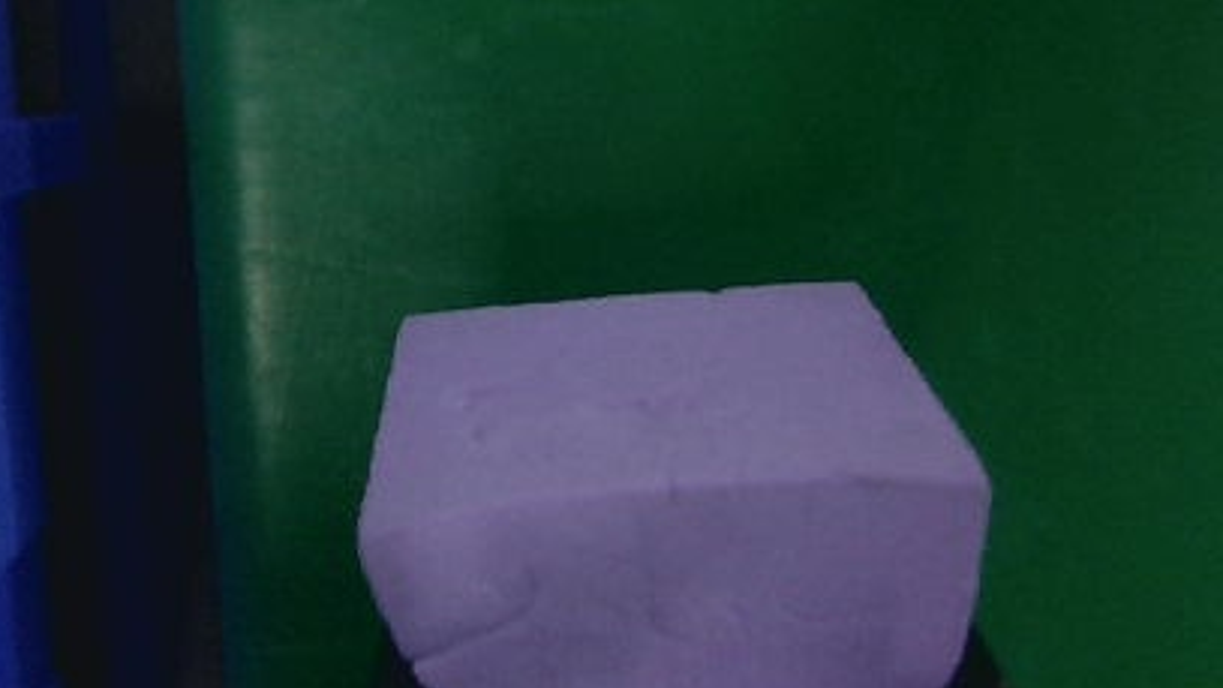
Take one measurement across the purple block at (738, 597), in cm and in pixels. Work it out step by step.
Actual size ≈ 5.7 cm
Edge pixels: (380, 597), (972, 597)
Apparent size = 972 - 380 = 592 px
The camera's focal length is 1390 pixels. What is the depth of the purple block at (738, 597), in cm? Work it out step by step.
Depth = focal length * actual size / apparent size = 1390 * 5.7 / 592 = 13.4 cm
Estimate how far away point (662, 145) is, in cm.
21.6
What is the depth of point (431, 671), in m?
0.135
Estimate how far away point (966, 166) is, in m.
0.221
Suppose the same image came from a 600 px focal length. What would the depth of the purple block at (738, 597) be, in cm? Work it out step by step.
Depth = focal length * actual size / apparent size = 600 * 5.7 / 592 = 5.8 cm
